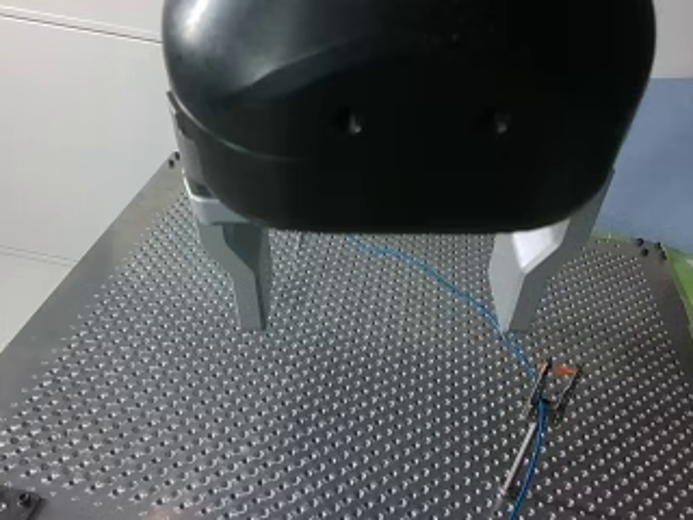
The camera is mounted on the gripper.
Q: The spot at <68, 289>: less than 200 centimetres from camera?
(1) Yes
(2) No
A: (1)
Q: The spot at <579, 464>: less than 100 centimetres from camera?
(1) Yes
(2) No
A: (1)
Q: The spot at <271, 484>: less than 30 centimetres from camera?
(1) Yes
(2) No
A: (2)
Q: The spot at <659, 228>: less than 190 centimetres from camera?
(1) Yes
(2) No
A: (1)
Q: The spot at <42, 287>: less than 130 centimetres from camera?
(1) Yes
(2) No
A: (2)
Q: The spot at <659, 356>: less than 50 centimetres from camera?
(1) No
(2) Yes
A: (1)
